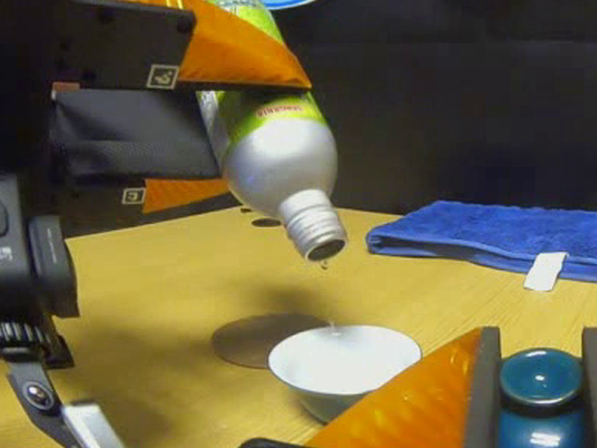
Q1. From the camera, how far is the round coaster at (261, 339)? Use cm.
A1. About 37.9 cm.

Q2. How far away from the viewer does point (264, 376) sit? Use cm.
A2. About 33.0 cm.

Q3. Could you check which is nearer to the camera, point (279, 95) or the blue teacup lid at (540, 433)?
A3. The blue teacup lid at (540, 433).

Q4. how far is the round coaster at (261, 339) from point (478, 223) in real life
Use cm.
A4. About 36.8 cm.

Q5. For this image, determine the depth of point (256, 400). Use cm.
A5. About 29.9 cm.

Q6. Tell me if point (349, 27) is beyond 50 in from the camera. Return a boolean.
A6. False

